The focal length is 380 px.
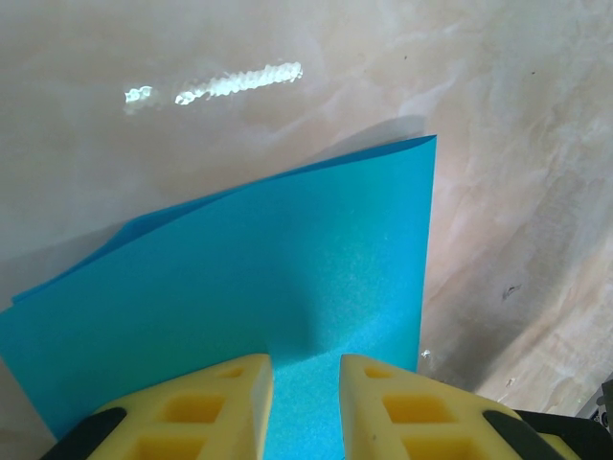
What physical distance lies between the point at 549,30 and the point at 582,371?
0.277m

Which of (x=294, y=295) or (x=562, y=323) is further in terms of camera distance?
(x=562, y=323)

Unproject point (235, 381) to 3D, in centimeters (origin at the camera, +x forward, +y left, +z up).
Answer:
(7.4, 1.3, -2.9)

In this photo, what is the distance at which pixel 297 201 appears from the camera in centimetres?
7.9

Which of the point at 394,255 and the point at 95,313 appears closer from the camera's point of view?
the point at 95,313

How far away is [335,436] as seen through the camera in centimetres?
12.0

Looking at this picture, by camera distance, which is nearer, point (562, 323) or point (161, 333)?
point (161, 333)

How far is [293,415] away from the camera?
0.103 m

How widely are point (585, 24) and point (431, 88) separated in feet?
0.252

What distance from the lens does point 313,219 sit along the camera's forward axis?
0.083 metres

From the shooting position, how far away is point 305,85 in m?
0.073

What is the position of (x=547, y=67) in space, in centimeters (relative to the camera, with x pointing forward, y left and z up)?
(11.9, -7.9, 5.3)

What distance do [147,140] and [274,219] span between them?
0.094 feet

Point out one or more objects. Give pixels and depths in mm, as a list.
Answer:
- tabletop [517, 144]: 125 mm

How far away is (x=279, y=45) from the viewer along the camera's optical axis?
67mm

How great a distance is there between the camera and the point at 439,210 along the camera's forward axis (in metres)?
0.112

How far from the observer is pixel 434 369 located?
14.4cm

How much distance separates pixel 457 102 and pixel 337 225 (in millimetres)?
49
